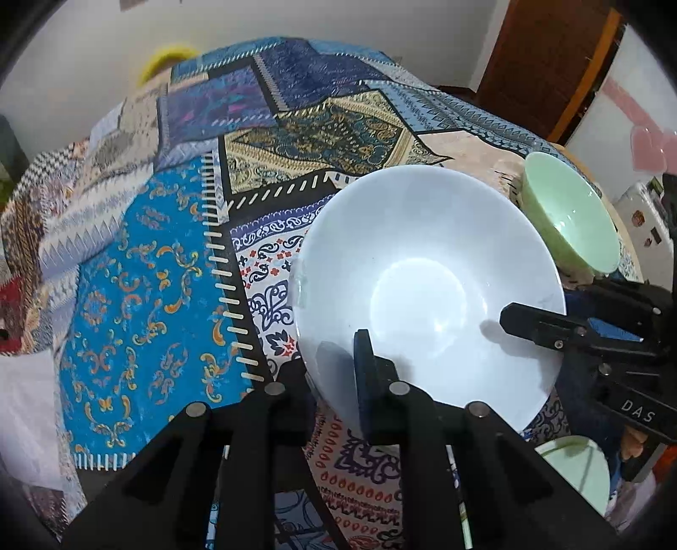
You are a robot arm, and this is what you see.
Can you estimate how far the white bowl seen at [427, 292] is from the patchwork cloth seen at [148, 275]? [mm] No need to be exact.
197
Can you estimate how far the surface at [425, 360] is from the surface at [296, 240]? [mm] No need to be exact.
110
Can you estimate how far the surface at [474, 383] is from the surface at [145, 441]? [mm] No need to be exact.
208
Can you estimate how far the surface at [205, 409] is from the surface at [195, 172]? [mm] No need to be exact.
218
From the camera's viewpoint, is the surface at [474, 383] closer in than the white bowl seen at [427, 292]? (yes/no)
Yes.
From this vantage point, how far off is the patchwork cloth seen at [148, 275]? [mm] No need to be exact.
157
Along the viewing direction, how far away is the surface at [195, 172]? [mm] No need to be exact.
205
